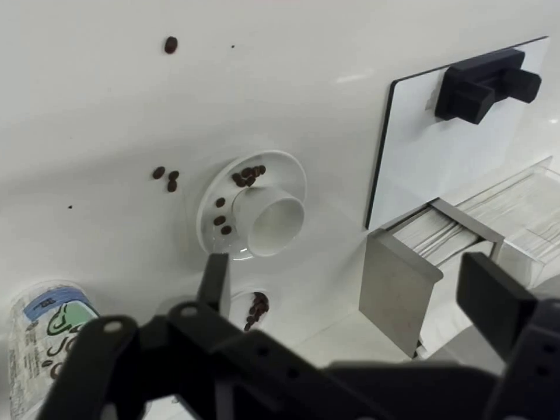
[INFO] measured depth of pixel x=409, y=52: 43.4 cm
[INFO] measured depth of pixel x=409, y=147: 52.0 cm
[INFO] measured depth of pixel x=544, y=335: 9.9 cm
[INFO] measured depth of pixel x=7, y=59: 24.1 cm
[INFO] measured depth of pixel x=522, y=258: 60.4 cm
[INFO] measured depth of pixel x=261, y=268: 48.5 cm
